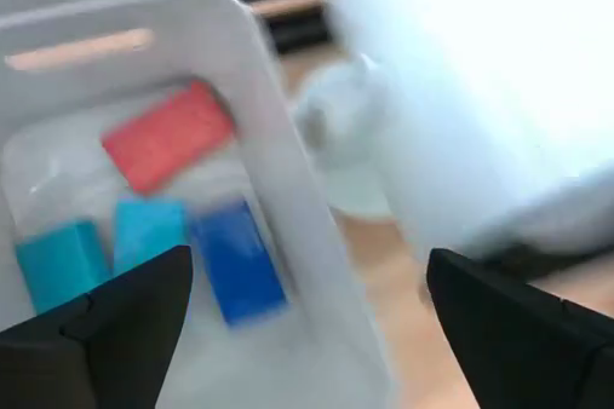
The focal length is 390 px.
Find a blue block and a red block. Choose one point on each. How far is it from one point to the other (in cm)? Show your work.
Blue block: at (236, 264), depth: about 20.9 cm
Red block: at (168, 137), depth: about 20.3 cm
Offset across the image: about 7.5 cm
Depth offset = 20.9 - 20.3 = 0.6 cm
Distance = sqrt(offset across the image^2 + depth offset^2) = sqrt(7.5^2 + 0.6^2) = 7.5 cm
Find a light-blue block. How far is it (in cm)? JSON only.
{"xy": [148, 230], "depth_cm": 19.7}
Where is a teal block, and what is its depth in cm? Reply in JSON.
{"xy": [63, 264], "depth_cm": 18.1}
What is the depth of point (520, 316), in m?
0.071
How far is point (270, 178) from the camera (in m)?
0.200
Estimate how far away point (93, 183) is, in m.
0.206
